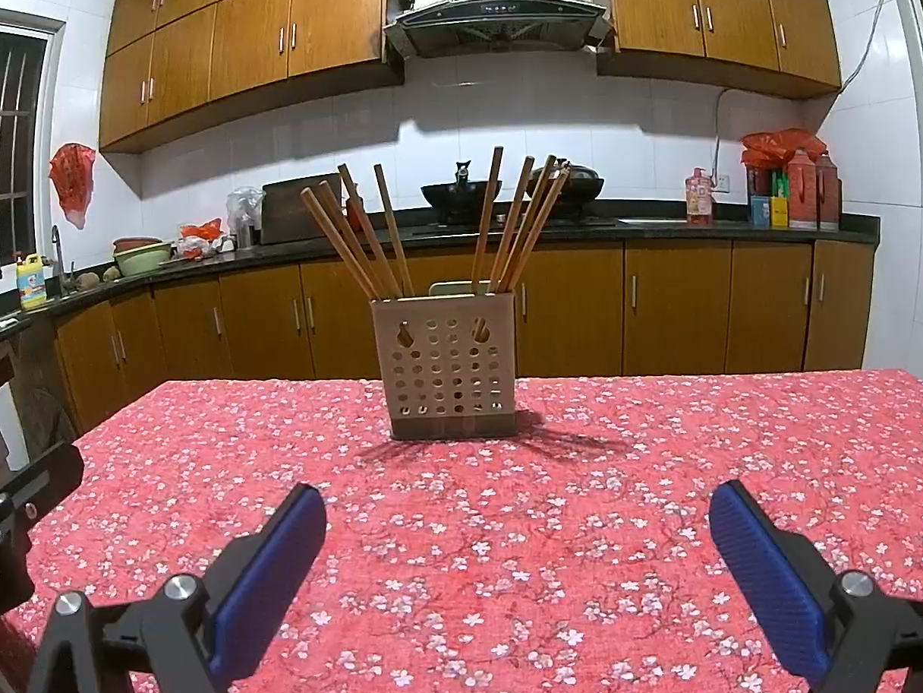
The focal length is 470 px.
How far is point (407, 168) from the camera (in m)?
1.963
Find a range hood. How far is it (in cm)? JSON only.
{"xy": [502, 12], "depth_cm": 139.1}
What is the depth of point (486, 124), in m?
1.917
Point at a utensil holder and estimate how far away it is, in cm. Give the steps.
Position in the image: (451, 386)
Endpoints: (380, 369), (515, 364)
Span in the image = sqrt((515 - 380)^2 + (369 - 364)^2) = 135 px
Real span ≈ 13.0 cm
Distance from the camera = focal length * real span / span in the image = 470 * 13.0 / 135 = 45.3 cm
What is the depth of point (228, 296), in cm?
153.4
